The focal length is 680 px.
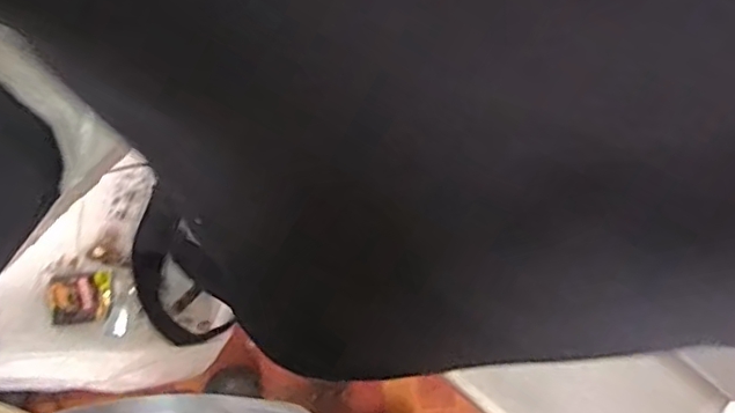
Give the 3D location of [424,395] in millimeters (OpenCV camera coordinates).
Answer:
(114, 399, 1457)

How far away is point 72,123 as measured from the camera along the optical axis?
0.700 meters

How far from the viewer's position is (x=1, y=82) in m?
0.688

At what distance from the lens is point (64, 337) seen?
3.427ft

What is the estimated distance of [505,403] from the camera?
0.583 meters

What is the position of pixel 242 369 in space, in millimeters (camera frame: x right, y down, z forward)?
(-260, 335, 1371)

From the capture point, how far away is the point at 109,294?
3.412 feet

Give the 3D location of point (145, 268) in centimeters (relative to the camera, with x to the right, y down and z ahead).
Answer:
(-19.1, 5.3, 56.2)

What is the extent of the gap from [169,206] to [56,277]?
0.665 meters

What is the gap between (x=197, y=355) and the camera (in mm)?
908

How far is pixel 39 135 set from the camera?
71.2 cm

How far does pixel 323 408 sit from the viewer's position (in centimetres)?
140.3

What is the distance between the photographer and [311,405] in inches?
56.00
